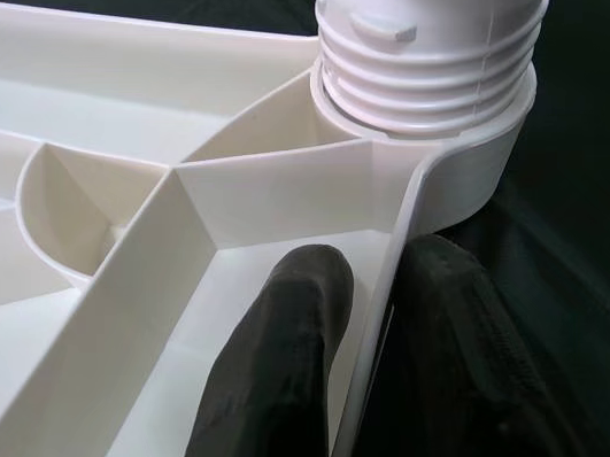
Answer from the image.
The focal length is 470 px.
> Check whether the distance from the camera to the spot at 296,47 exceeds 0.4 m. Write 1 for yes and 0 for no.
0
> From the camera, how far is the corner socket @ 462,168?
About 0.113 m
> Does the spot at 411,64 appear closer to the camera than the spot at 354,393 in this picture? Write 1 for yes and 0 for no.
0
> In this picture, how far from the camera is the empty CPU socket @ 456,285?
Not visible
